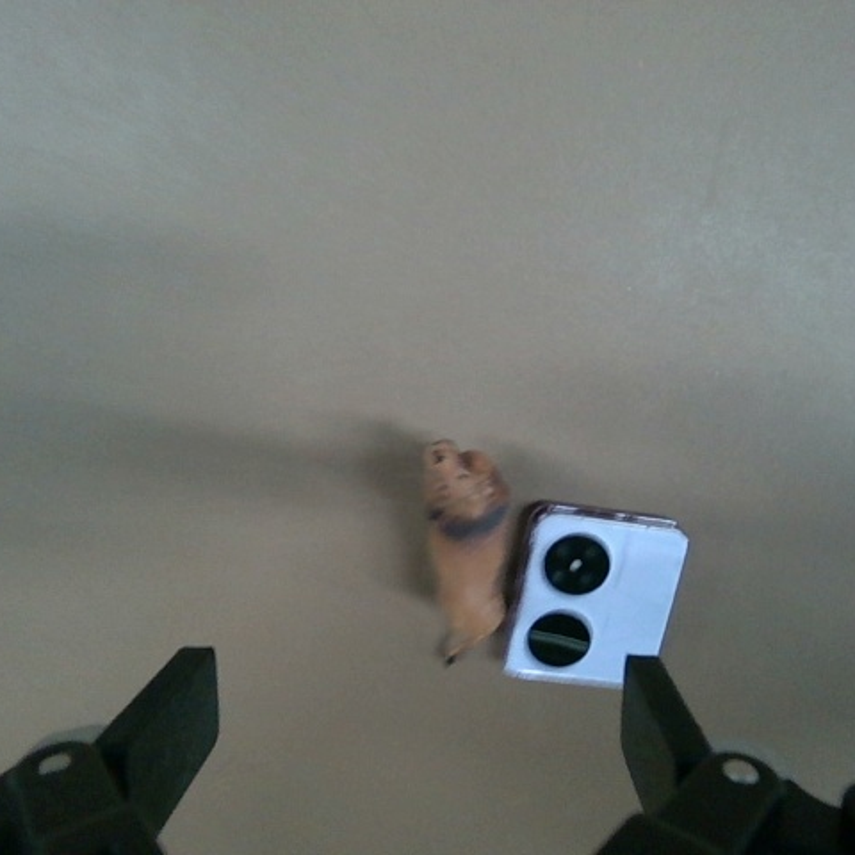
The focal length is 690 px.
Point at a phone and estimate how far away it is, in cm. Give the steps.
Position in the image: (595, 570)
Opposite edges: (513, 586), (670, 607)
Apparent size = sqrt((670 - 513)^2 + (607 - 586)^2) = 158 px
Actual size ≈ 7.4 cm
Distance = focal length * actual size / apparent size = 690 * 7.4 / 158 = 32.3 cm
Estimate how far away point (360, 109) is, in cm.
27.7
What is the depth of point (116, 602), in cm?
32.7
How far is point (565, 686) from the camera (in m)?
0.350
